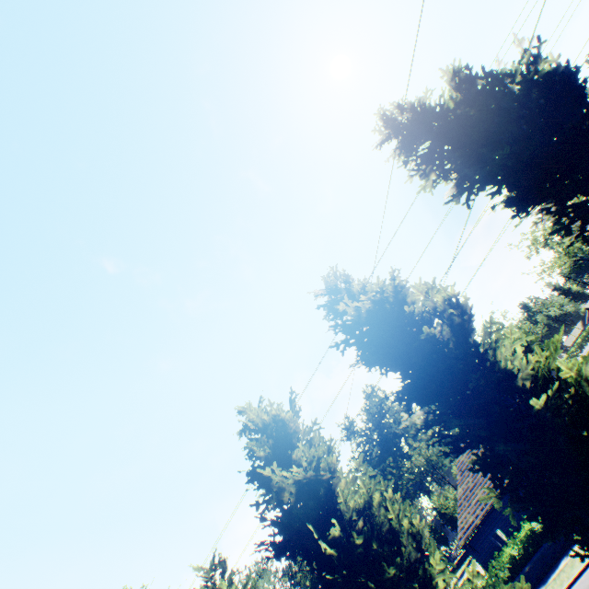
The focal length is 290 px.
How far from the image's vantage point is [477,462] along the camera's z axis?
6570mm

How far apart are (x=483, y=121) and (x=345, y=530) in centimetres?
1131

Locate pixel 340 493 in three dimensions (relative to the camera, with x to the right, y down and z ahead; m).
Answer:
(1.17, 5.00, 7.39)

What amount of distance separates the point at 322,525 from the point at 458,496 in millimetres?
23439

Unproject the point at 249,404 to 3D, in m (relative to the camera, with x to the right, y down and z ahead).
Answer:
(-1.72, 4.23, 11.33)

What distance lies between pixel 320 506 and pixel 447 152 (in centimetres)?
1024

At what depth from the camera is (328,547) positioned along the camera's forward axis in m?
6.83

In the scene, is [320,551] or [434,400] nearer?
[434,400]

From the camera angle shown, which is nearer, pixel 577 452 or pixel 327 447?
pixel 577 452

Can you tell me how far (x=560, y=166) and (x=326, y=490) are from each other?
996 cm

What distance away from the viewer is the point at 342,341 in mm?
8711

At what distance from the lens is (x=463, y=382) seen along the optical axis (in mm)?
6461

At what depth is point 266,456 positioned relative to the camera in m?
9.47

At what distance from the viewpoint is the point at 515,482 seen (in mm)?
6141

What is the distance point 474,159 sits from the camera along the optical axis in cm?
784

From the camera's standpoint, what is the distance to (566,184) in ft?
18.2

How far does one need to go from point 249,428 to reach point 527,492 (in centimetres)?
795

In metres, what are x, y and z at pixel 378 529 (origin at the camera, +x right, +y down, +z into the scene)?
(2.19, 6.12, 7.67)

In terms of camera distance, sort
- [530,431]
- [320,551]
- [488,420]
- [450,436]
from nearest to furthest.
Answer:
[530,431] → [488,420] → [450,436] → [320,551]

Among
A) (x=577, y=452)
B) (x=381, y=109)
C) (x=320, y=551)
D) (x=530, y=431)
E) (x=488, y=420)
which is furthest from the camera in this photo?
(x=381, y=109)

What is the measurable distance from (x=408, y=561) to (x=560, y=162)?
9867 mm

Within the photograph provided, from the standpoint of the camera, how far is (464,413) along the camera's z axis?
7207 mm

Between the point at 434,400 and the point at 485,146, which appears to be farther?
the point at 485,146
